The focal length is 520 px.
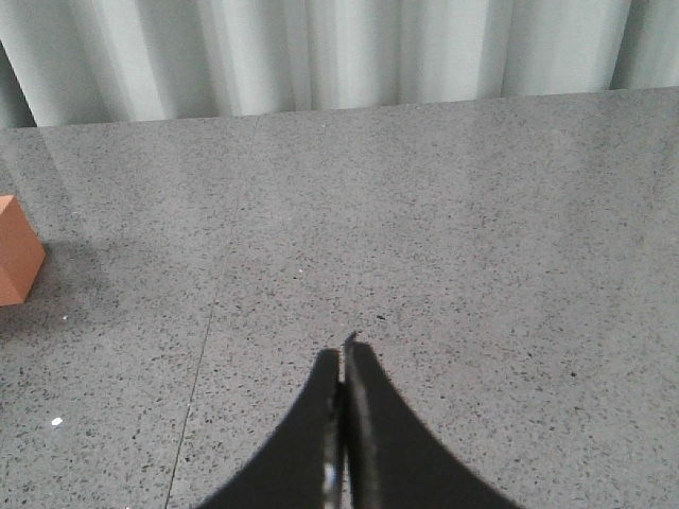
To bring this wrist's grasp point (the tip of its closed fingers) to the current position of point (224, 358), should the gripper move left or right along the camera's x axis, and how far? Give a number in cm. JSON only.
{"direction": "left", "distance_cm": 7.8}

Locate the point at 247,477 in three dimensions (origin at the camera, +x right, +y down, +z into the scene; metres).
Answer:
(-0.011, 0.031, 0.068)

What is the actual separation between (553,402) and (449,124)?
1.230ft

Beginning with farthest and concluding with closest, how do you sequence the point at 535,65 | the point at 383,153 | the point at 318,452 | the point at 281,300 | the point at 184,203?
the point at 535,65 > the point at 383,153 > the point at 184,203 > the point at 281,300 > the point at 318,452

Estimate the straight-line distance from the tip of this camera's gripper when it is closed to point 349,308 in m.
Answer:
0.266

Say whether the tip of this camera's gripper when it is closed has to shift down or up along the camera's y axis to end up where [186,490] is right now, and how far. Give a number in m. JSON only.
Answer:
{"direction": "down", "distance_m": 0.101}

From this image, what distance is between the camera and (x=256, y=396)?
326mm

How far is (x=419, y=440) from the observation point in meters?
0.076

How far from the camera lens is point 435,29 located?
0.615 m

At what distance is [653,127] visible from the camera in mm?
578

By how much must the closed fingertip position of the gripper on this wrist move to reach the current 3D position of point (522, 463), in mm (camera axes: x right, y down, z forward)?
(98, 88, 168)

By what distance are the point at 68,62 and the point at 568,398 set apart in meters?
0.630

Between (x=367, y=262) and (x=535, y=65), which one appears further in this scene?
(x=535, y=65)

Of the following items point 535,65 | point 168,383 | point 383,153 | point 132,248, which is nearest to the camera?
point 168,383

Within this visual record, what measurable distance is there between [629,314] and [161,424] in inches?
12.47

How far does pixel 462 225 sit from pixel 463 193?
5.2cm

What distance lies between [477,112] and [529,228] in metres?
0.232

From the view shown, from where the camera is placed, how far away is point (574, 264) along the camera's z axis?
40.8 cm

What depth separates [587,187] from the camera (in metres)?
0.493

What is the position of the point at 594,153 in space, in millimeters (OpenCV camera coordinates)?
(265, -91, 540)

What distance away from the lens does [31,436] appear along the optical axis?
12.29 inches

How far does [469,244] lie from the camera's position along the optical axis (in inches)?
17.08

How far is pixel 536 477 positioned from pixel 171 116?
1.813 feet

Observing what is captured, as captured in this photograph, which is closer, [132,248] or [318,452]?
[318,452]

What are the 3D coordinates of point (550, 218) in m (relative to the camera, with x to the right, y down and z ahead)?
(0.186, -0.020, 0.456)

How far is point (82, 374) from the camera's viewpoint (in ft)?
1.136

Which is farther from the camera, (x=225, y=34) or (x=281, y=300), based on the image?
(x=225, y=34)
